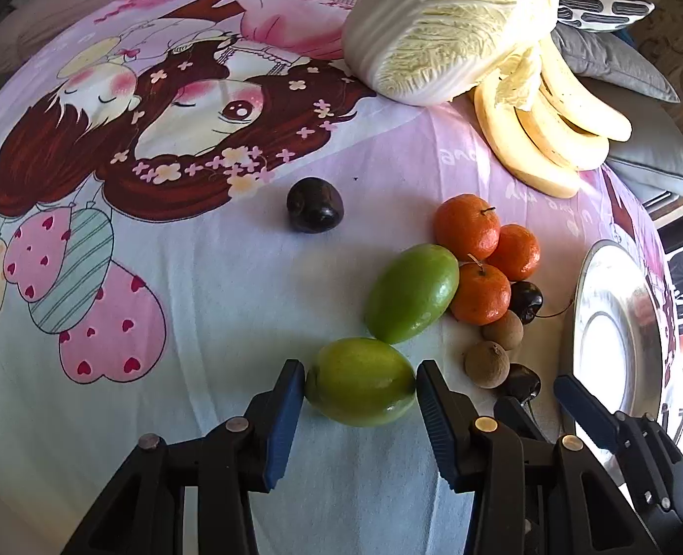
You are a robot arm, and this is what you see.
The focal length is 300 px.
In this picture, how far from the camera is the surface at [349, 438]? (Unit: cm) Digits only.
12.8

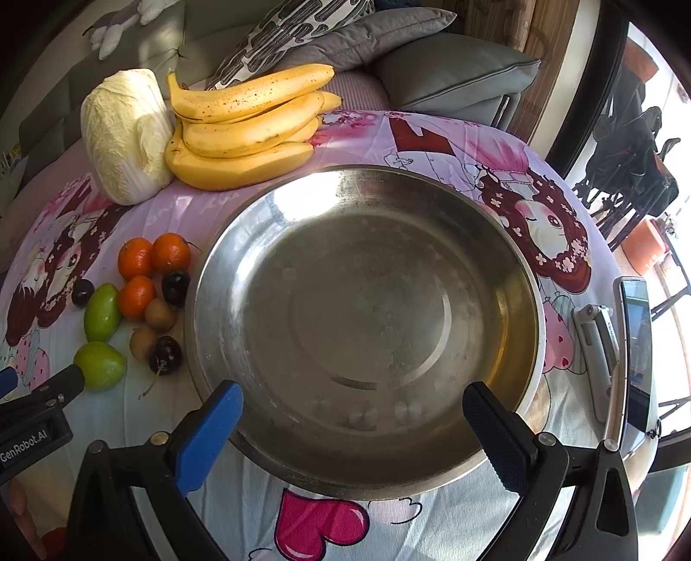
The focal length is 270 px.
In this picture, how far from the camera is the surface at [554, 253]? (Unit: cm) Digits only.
20.8

